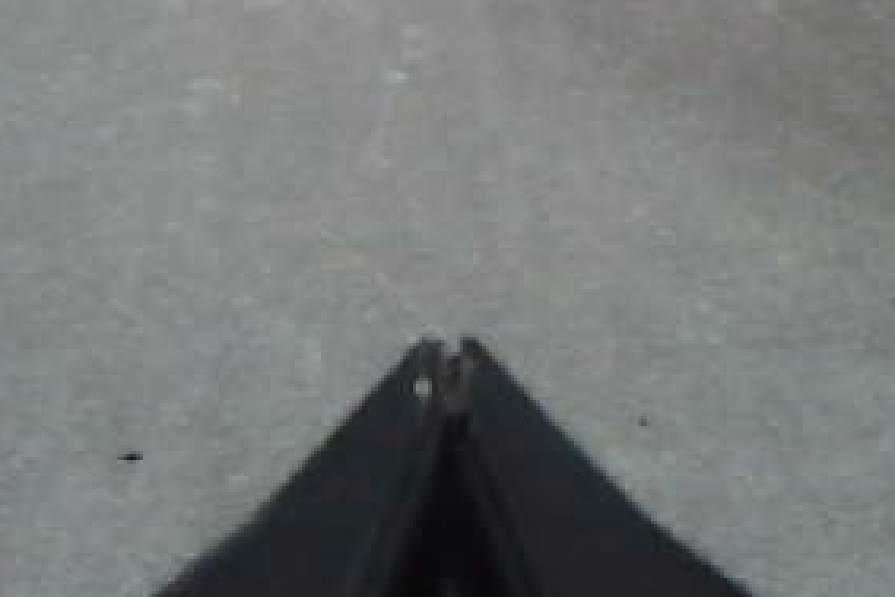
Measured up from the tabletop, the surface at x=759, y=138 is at 0 centimetres.
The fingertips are 12 centimetres off the tabletop.
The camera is 21 centimetres above the tabletop.
